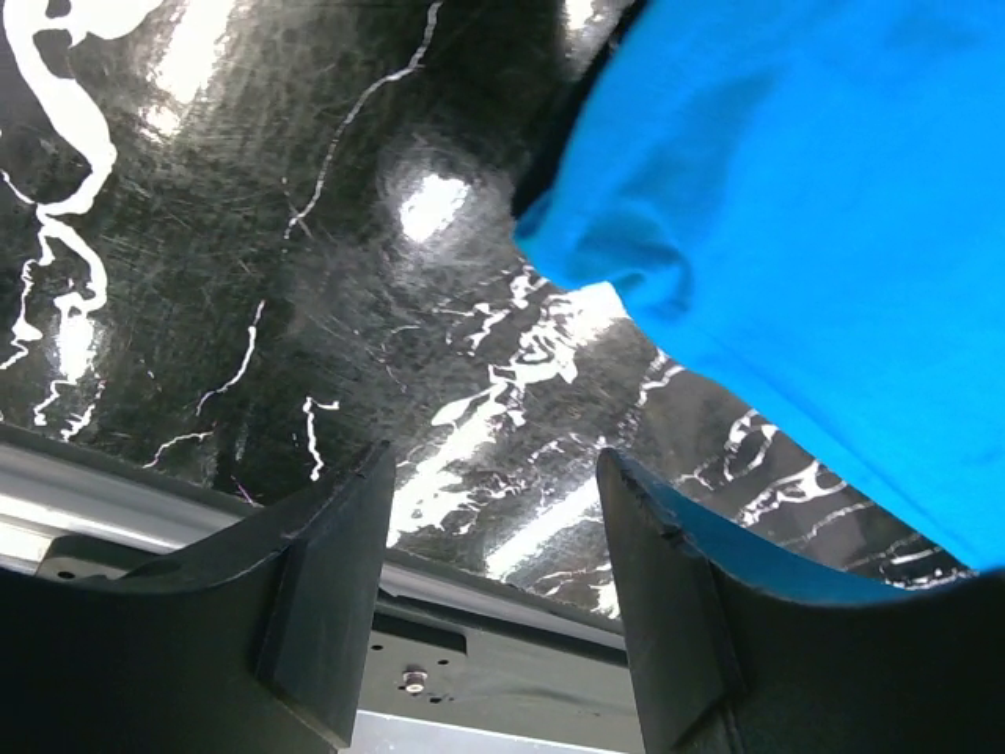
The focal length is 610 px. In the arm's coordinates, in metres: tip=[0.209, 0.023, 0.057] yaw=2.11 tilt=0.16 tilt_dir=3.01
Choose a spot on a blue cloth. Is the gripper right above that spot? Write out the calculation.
Blue cloth: pixel (779, 181)
Spot straight below the gripper: (482, 332)
Offset right in the picture ≈ 0.072 m
Offset up in the picture ≈ 0.052 m
Picture right, in the arm's axes = (cos(yaw), sin(yaw)) = (cos(2.11), sin(2.11)) = (-0.513, 0.858)
Picture up, in the arm's axes = (-sin(yaw), cos(yaw)) = (-0.858, -0.513)
Move = offset right * picture right + offset up * picture up = 0.072 * (-0.513, 0.858) + 0.052 * (-0.858, -0.513) = (-0.082, 0.035) m
Target = tip + move = (0.209, 0.023) + (-0.082, 0.035) = (0.127, 0.058) m
Length of the move = sqrt((-0.082)^2 + 0.035^2) = 0.089 m
Lined up (within 0.02 m)? 0.089 >= 0.02, so no
